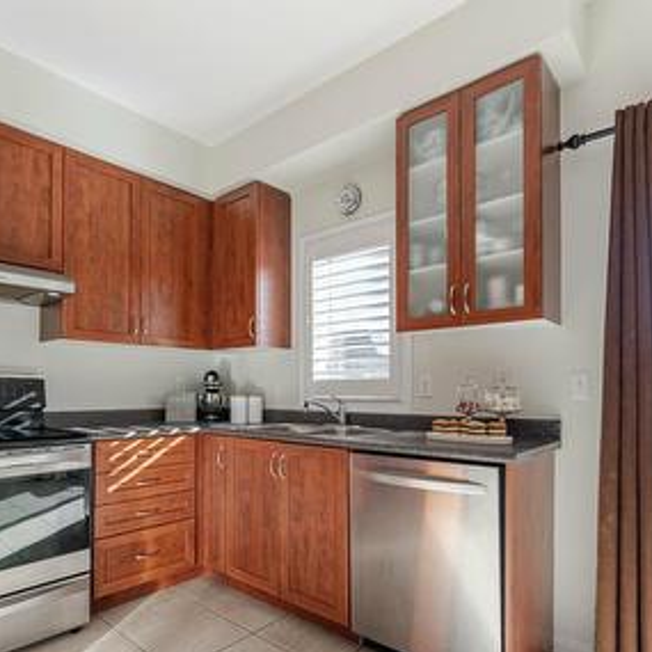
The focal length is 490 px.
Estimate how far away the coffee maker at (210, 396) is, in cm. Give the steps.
Opposite edges: (212, 369), (212, 422)
Actual size ≈ 36.7 cm
Size in the image = 422 − 369 = 53 px
Distance from the camera = focal length × actual size / size in the image = 490 × 36.7 / 53 = 339.3 cm
